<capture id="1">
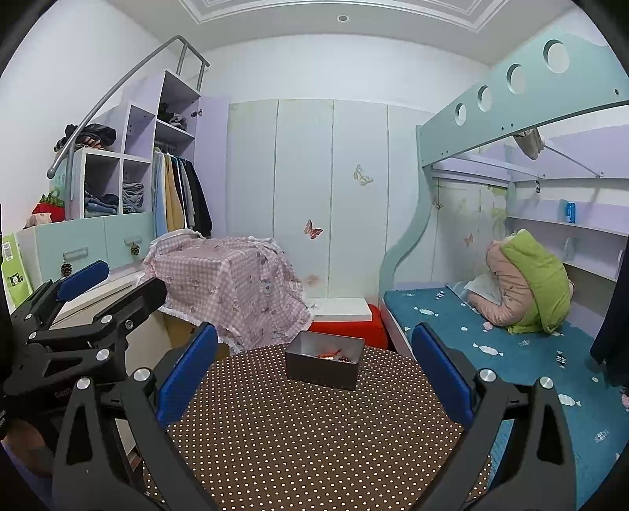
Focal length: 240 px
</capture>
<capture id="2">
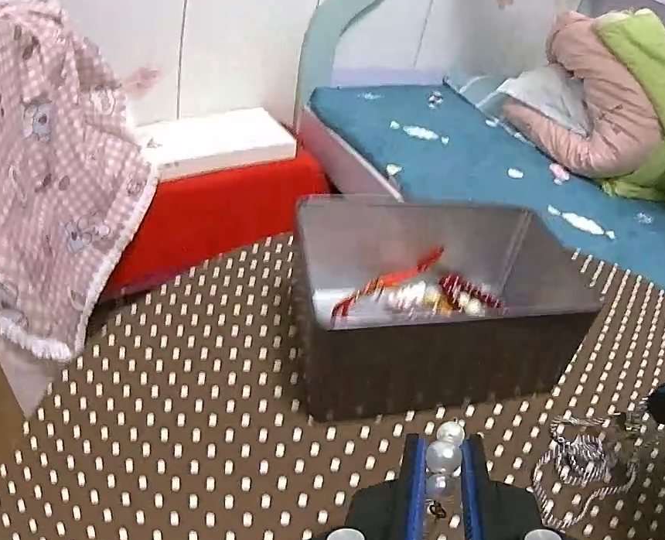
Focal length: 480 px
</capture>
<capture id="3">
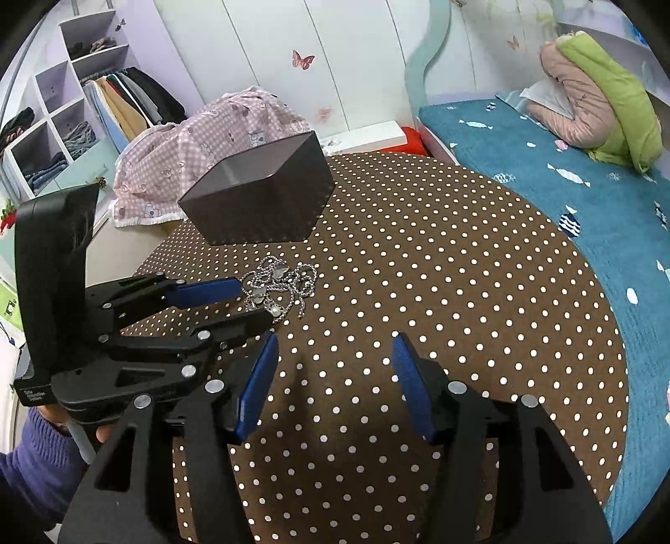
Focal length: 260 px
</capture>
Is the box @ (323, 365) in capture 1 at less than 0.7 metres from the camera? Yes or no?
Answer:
yes
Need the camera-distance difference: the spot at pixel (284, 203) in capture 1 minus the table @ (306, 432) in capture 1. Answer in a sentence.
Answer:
My estimate is 1.344 metres.
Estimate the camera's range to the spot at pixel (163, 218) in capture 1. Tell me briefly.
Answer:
Looks like 1.113 metres.
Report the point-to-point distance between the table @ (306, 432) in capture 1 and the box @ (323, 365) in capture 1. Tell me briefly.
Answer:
Straight line: 0.133 metres.
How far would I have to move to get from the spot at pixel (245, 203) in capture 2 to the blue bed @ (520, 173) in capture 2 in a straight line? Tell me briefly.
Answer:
~0.718 metres
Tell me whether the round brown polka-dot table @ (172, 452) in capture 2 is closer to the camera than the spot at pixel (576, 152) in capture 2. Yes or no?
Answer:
yes
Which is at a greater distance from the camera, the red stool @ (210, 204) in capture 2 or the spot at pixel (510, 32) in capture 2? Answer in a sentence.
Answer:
The spot at pixel (510, 32) in capture 2 is farther.
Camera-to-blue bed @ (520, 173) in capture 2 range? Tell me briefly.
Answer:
Looks like 1.161 metres.
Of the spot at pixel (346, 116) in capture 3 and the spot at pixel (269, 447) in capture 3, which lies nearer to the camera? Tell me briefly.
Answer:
The spot at pixel (269, 447) in capture 3, it seems.
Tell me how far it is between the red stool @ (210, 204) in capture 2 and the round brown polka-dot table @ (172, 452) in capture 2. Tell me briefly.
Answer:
Looks like 1.028 metres.
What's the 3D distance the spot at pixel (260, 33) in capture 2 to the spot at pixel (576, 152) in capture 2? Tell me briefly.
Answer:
Looks like 0.981 metres.
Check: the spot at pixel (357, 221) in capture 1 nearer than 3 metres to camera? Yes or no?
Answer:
yes
